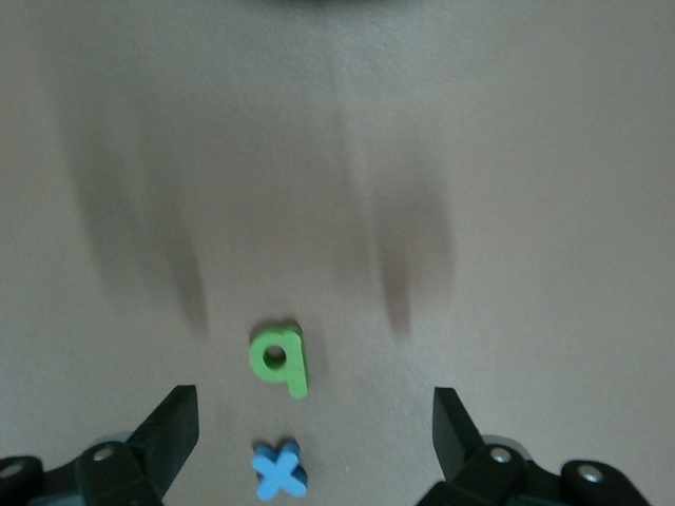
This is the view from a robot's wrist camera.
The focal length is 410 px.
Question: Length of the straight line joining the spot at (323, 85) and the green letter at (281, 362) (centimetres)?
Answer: 12.3

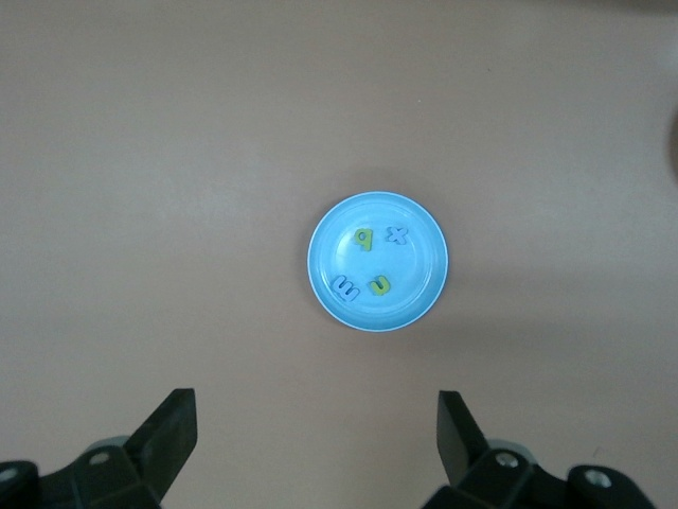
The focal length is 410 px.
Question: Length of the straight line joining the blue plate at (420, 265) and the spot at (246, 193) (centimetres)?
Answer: 27.6

